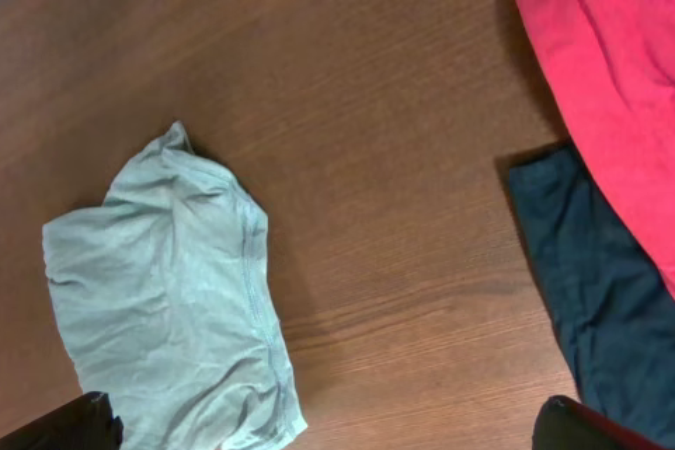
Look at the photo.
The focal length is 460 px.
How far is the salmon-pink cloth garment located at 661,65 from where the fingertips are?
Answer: 294mm
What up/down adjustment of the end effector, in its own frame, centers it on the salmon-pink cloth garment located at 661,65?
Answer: up by 61mm
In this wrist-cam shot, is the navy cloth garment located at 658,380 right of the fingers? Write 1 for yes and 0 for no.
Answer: 1
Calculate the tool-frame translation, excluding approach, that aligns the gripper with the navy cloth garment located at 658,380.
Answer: right by 218mm; down by 129mm
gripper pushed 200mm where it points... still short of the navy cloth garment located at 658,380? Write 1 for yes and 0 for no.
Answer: 0
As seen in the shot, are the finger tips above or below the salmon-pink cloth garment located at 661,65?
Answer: below
